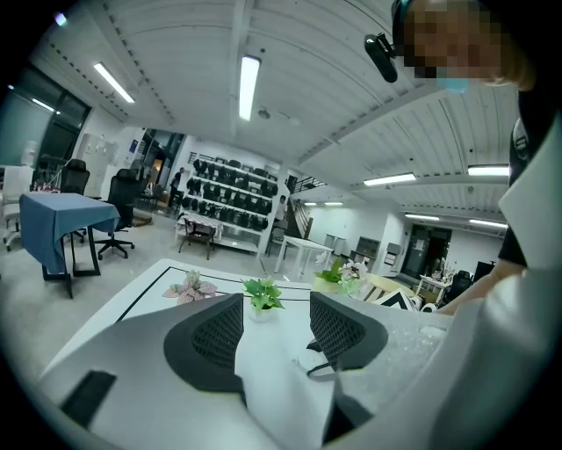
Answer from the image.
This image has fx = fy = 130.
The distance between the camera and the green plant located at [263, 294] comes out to 0.3 m.
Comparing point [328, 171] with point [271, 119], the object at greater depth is point [328, 171].
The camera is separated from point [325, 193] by 5.1 m.
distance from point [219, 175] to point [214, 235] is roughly 1.3 m
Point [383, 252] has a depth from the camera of 3.9 m.
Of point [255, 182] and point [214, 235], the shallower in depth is point [214, 235].
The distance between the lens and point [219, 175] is 2.7 m.
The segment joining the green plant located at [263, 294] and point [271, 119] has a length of 3.0 m.
